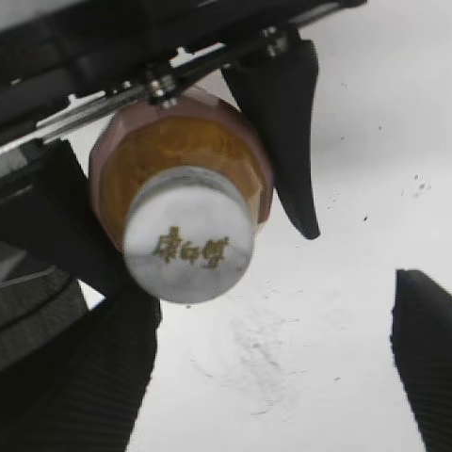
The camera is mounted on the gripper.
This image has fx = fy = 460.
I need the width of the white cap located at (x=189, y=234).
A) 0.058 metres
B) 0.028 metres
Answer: B
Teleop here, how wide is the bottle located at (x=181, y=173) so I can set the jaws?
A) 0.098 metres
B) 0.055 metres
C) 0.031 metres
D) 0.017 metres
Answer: B
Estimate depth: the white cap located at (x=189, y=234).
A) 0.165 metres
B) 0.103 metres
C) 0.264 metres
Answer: B
